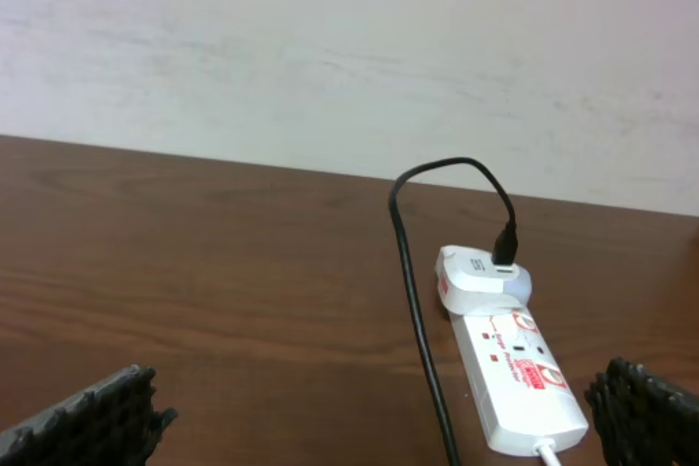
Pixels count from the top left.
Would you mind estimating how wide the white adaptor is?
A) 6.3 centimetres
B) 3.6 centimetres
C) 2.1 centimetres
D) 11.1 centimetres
A
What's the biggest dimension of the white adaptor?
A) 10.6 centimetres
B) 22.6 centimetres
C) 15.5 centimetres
C
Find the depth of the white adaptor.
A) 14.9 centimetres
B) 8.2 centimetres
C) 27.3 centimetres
C
